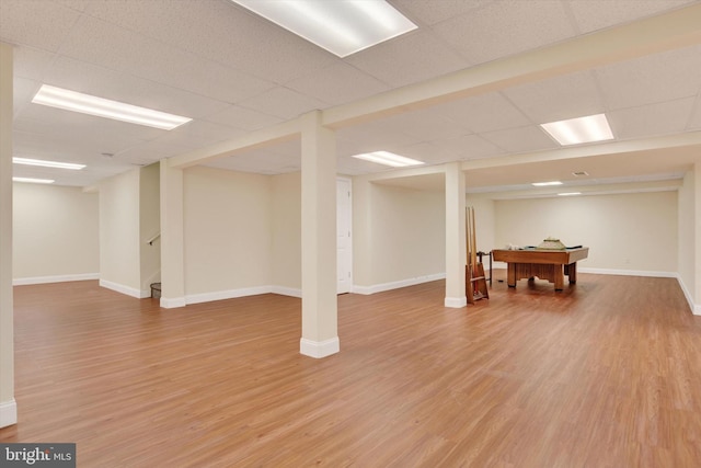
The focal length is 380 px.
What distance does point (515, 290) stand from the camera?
7.79m

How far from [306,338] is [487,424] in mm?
1882

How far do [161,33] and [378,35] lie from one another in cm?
124

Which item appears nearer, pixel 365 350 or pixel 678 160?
pixel 365 350

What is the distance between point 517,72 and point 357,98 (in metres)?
1.29

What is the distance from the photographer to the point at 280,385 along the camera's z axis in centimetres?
297

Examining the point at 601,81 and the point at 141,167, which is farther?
the point at 141,167

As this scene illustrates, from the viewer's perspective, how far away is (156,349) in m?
3.93

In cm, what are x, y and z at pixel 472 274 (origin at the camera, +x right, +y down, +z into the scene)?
(214, 71, 670)

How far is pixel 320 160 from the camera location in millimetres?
3631

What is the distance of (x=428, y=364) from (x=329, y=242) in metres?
1.45

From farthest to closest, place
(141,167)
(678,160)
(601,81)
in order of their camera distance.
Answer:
(141,167)
(678,160)
(601,81)

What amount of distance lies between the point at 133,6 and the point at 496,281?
358 inches

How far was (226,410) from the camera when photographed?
2.54 metres

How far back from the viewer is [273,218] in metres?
7.66

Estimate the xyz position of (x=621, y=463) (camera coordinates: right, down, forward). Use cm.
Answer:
(138, 116, 194)

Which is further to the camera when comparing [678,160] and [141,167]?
[141,167]

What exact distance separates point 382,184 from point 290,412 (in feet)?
19.0

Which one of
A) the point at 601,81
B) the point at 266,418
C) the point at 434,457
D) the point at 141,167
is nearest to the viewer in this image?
the point at 434,457

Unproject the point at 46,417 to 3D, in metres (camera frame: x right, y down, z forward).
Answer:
(-1.94, 1.17, 2.44)

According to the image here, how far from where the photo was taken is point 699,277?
17.7 ft

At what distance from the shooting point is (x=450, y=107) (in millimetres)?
3514

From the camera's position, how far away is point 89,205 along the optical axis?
986 centimetres
